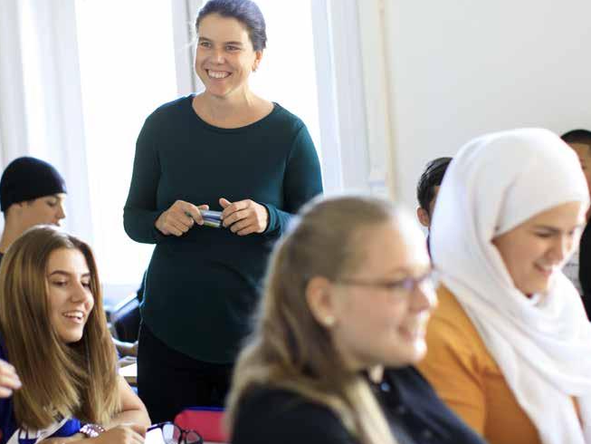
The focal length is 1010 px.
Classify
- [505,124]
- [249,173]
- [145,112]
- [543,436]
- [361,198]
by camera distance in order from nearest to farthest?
[361,198] → [543,436] → [249,173] → [505,124] → [145,112]

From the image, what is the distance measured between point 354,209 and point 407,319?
0.19 metres

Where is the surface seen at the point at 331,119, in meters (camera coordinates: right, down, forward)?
(0.18, -0.52, 5.05)

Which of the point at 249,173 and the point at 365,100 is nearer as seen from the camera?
the point at 249,173

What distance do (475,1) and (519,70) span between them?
0.37 meters

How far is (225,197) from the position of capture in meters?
2.86

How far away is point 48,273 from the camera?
2.45 metres

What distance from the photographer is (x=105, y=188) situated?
5.65 metres

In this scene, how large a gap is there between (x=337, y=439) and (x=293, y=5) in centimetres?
393

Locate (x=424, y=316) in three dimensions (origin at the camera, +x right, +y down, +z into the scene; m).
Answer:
(0.20, 0.15, 1.57)

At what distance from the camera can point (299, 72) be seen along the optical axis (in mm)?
5128

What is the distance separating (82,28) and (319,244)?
4374 mm

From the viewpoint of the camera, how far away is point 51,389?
2335mm

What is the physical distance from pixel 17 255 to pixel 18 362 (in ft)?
0.90

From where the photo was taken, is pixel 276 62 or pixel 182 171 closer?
pixel 182 171

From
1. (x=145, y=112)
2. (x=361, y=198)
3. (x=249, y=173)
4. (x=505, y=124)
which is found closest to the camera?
(x=361, y=198)

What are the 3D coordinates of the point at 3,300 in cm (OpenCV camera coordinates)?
(-69, 18, 236)

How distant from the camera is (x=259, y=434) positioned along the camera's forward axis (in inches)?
55.9

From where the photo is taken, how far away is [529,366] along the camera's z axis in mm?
1962

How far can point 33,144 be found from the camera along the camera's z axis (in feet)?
17.8

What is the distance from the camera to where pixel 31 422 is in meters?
2.26

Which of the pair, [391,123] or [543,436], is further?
[391,123]

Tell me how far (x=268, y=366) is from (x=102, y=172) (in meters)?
4.29
